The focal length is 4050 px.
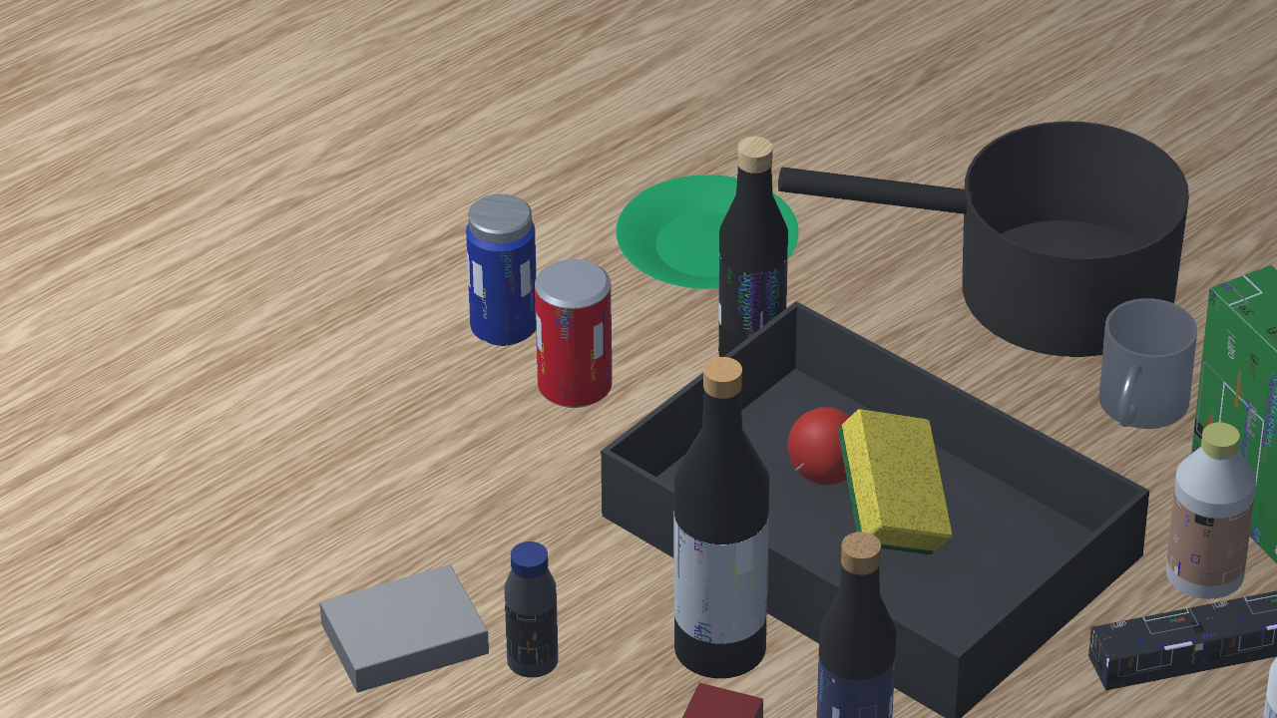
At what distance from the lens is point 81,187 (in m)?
3.82

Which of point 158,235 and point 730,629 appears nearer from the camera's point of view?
point 730,629

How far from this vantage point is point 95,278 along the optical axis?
371.3 centimetres

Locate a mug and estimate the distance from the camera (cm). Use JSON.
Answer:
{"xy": [1147, 363], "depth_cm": 349.8}

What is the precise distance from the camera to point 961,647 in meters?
3.34

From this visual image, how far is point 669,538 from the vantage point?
11.197 feet

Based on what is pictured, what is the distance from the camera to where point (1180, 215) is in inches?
141.28

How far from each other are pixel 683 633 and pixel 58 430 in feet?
2.04

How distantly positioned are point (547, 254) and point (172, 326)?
352 mm

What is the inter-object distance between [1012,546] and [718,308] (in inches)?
14.20

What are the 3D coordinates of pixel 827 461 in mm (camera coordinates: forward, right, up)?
(3446, 161, -87)

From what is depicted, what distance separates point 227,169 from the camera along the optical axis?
383.6 centimetres

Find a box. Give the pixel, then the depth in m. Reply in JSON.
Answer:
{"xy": [404, 628], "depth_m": 3.323}

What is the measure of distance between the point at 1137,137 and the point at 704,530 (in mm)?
700

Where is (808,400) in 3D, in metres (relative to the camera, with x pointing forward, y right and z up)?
(3.573, 0.150, -0.036)

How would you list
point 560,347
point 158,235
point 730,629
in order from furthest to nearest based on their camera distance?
point 158,235
point 560,347
point 730,629

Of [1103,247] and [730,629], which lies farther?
[1103,247]

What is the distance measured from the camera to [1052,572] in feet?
10.82

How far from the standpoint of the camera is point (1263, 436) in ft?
11.04
